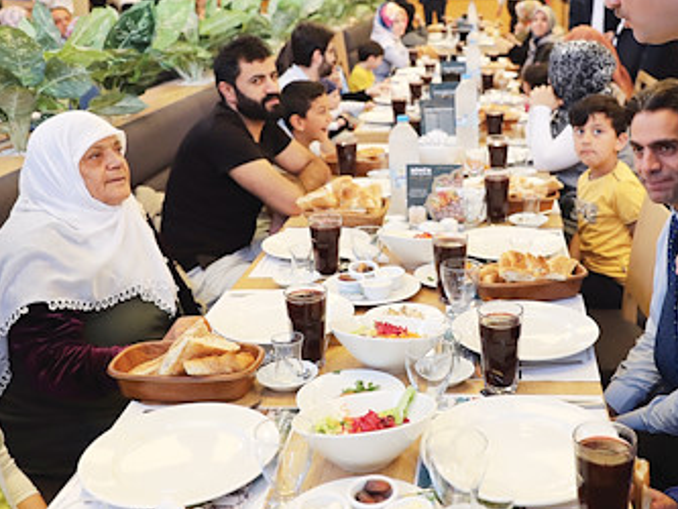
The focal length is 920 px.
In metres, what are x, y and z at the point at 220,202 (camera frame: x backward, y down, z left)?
(-3.52, -0.20, 0.44)

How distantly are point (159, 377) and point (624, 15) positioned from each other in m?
1.15

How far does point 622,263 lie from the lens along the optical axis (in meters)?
3.21

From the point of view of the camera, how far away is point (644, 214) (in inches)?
107

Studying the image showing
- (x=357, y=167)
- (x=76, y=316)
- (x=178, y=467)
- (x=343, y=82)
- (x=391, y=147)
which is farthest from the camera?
(x=343, y=82)

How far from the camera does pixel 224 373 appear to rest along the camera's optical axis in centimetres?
176

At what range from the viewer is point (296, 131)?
420 cm

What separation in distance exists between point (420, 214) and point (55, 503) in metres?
1.52

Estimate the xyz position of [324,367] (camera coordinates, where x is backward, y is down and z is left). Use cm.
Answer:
(-190, 23, 3)

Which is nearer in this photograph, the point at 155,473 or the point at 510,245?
the point at 155,473

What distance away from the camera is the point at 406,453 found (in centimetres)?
154

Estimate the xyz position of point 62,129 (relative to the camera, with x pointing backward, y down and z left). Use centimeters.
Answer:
(-244, -32, 71)

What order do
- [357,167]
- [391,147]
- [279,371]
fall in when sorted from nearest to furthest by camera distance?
[279,371], [391,147], [357,167]

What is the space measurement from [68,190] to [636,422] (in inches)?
61.0

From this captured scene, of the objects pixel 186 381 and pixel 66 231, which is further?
pixel 66 231

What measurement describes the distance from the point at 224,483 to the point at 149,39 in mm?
3300

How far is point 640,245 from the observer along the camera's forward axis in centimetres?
271

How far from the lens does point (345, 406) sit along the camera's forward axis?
5.13ft

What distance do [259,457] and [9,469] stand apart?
0.70 meters

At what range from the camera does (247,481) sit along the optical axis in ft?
4.74

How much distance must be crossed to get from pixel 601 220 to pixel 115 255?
1.72 metres

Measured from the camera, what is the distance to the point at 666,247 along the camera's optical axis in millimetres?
2236

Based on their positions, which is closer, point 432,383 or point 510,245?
point 432,383
